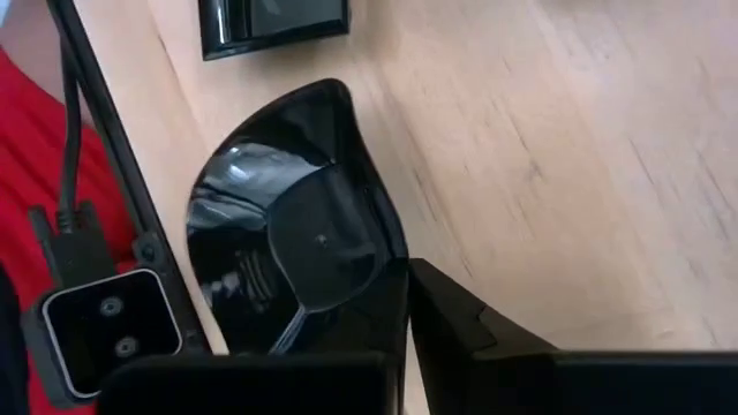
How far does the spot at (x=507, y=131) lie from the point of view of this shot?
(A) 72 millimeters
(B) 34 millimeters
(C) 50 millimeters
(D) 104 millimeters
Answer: (D) 104 millimeters
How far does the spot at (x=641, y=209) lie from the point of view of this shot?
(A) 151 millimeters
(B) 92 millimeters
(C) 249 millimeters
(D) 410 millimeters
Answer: (B) 92 millimeters
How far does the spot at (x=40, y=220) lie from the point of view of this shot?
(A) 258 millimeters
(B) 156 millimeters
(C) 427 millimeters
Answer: (B) 156 millimeters
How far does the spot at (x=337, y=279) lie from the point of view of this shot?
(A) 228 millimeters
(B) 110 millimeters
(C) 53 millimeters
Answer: (B) 110 millimeters
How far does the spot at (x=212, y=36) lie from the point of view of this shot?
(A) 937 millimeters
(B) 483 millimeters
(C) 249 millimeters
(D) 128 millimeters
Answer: (D) 128 millimeters
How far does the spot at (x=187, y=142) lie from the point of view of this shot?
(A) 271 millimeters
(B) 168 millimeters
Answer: (B) 168 millimeters
